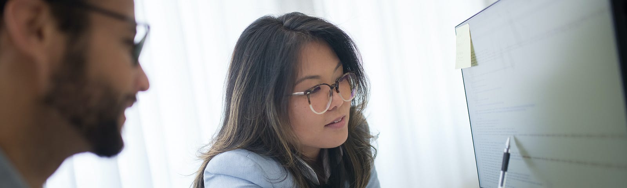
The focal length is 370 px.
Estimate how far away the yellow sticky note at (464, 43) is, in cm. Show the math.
Edges: (463, 25), (463, 68)
True size ≈ 10.6 cm
Size in the image = 68 − 25 = 43 px
Distance = focal length × true size ÷ size in the image = 370 × 10.6 ÷ 43 = 91.2 cm
